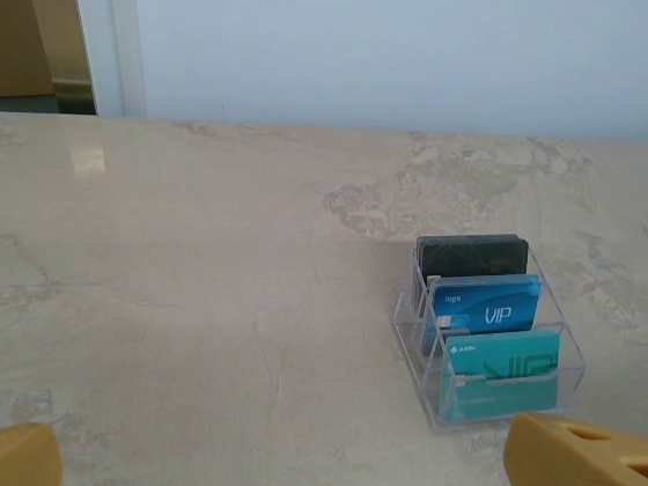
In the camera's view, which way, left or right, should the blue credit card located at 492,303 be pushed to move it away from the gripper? right
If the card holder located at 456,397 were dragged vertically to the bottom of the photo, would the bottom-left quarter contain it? no
